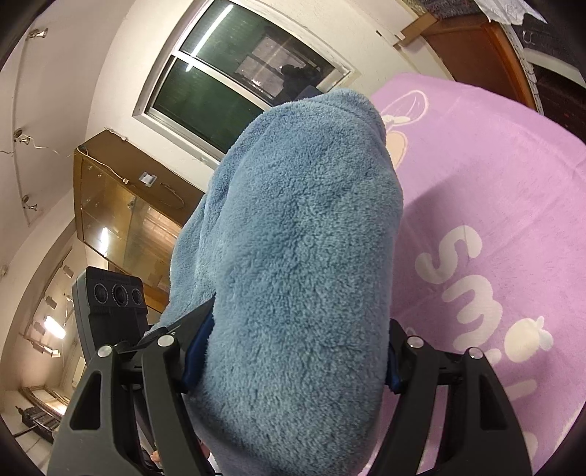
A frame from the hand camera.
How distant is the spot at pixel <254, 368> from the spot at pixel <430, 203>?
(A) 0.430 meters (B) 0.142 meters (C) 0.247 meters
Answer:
C
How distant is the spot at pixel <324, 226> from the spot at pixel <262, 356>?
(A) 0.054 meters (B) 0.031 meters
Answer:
A
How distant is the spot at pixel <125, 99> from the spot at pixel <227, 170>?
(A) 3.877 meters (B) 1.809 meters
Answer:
B
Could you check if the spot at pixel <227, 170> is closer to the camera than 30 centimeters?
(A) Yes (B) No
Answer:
A
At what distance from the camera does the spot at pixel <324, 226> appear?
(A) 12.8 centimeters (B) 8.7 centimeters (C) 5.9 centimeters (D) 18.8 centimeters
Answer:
B
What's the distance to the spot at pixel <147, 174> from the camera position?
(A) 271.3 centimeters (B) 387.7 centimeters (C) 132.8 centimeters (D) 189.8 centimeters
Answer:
C
